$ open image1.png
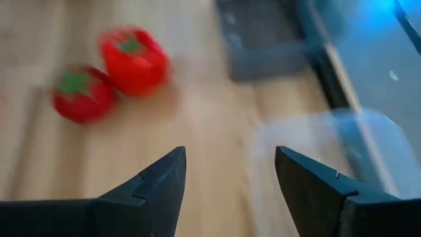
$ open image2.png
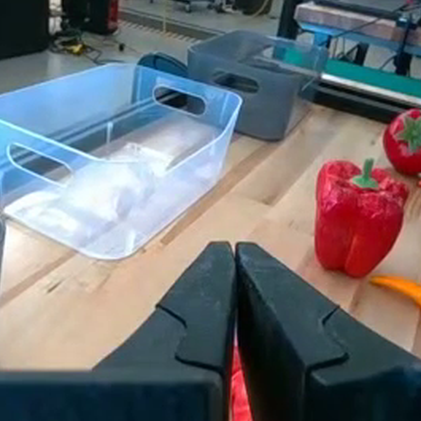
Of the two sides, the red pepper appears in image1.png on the left.
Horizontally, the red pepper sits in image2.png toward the right.
